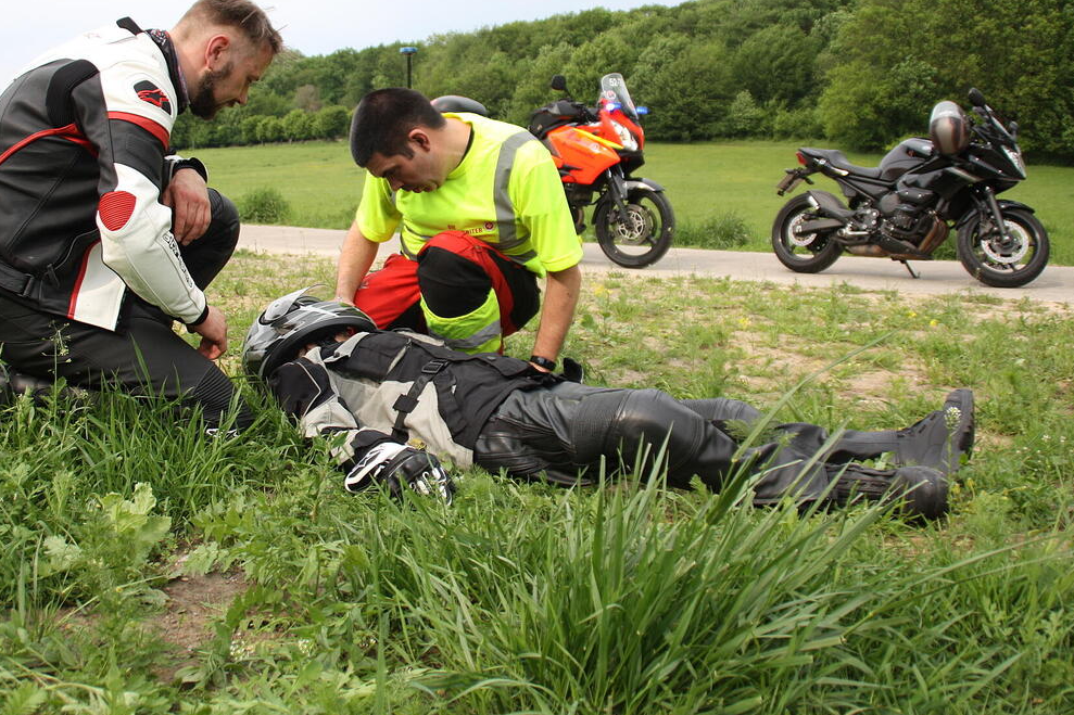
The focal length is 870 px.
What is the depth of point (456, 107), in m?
4.74
